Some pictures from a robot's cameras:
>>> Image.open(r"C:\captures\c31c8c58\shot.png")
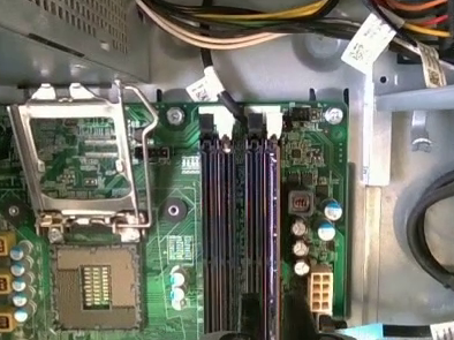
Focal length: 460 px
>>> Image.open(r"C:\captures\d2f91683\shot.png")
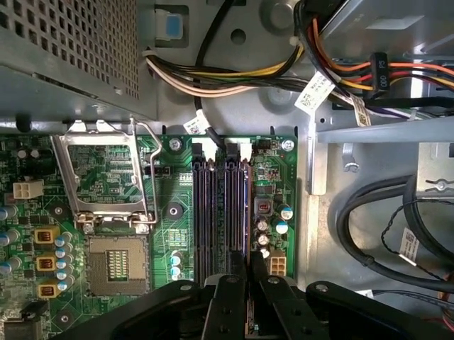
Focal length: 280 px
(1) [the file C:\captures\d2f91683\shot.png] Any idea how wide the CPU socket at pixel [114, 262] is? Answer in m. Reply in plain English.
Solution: 0.040 m wide.
